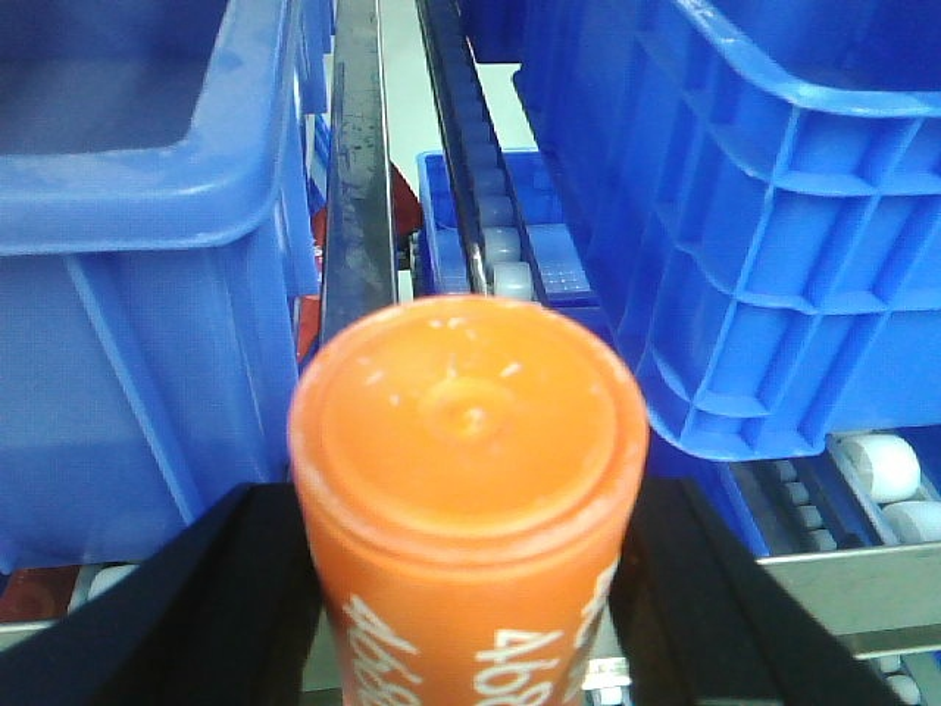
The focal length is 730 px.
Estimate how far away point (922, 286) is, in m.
0.26
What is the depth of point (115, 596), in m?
0.08
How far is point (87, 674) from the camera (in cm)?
6.6
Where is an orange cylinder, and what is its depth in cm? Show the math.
Location: (468, 427)
Edge pixels: (299, 500), (637, 500)
Apparent size = 637 − 299 = 338 px
Actual size ≈ 3.9 cm
Distance = focal length × actual size / apparent size = 730 × 3.9 / 338 = 8.4 cm
